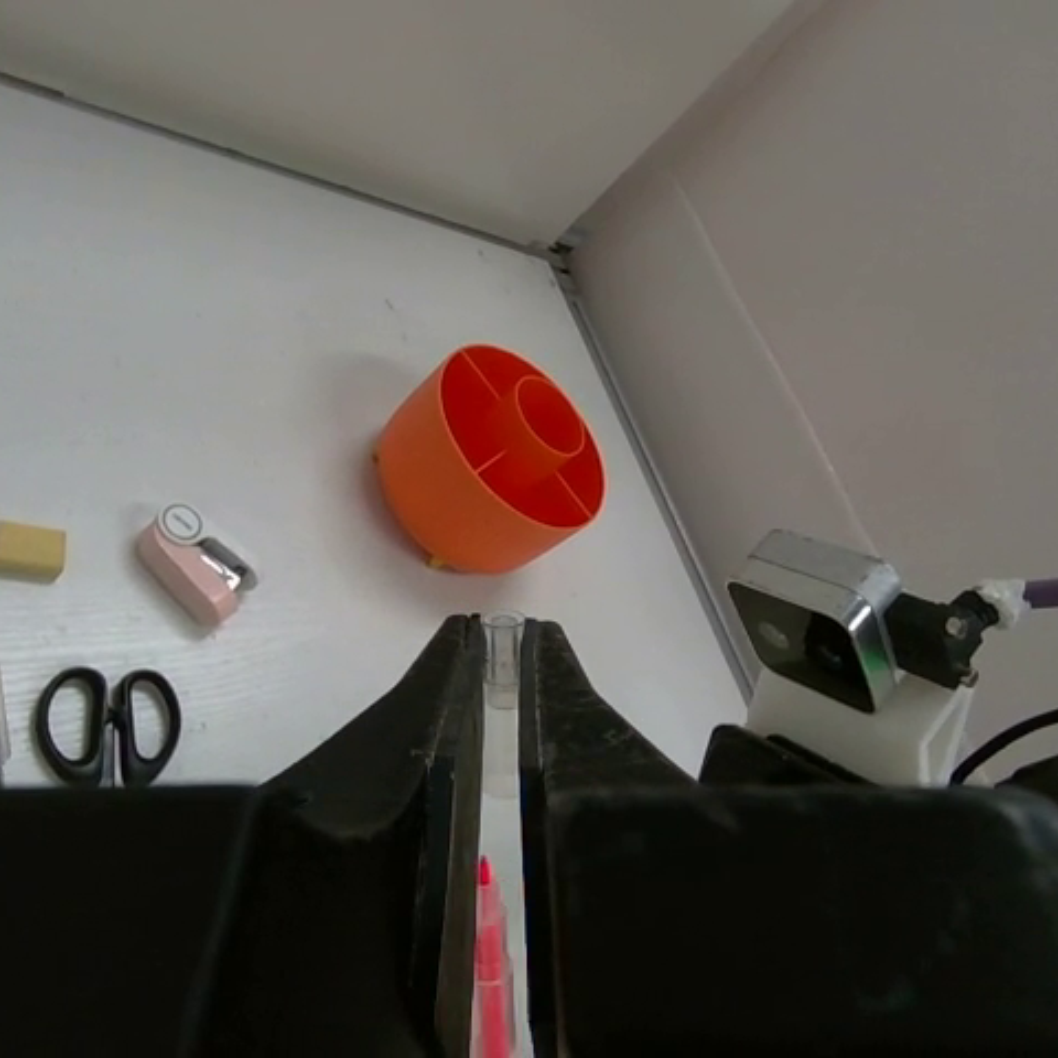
1. What would the coordinates of the cream eraser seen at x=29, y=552 be in the camera's reference frame (x right, y down, z forward), in centimetres?
(-24.6, 0.5, 41.1)
2. What translation vector, in centimetres, points from the camera to the scissors? Axes: x right, y down, z forward.
(-20.7, 8.0, 40.7)
